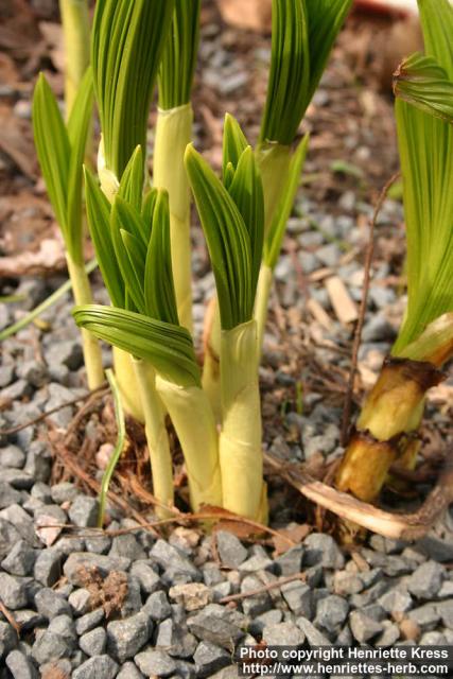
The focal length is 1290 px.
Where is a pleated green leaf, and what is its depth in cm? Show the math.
Pixel: (77, 159)
Endpoints: (73, 257), (88, 68)
Size in pixels = √((88 - 73)² + (257 - 68)²) = 190 px
True size ≈ 9.4 cm
Distance = focal length · true size / size in pixels = 1290 · 9.4 / 190 = 63.8 cm
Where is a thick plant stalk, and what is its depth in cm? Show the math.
Pixel: (119, 353)
Endpoints: (102, 139), (136, 419)
Size in pixels = √((136 - 102)² + (419 - 139)²) = 282 px
True size ≈ 14.3 cm
Distance = focal length · true size / size in pixels = 1290 · 14.3 / 282 = 65.4 cm
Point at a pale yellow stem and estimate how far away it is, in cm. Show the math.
Pixel: (178, 197)
Endpoints: (172, 108), (189, 331)
Size in pixels = √((189 - 172)² + (331 - 108)²) = 224 px
True size ≈ 10.8 cm
Distance = focal length · true size / size in pixels = 1290 · 10.8 / 224 = 62.2 cm
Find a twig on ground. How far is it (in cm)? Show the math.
Pixel: (362, 312)
Endpoints: (343, 446), (394, 174)
Size in pixels = √((394 - 343)² + (446 - 174)²) = 277 px
True size ≈ 14.4 cm
Distance = focal length · true size / size in pixels = 1290 · 14.4 / 277 = 67.1 cm
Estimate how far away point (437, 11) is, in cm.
55.9
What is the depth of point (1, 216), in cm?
88.8
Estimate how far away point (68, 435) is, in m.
0.686
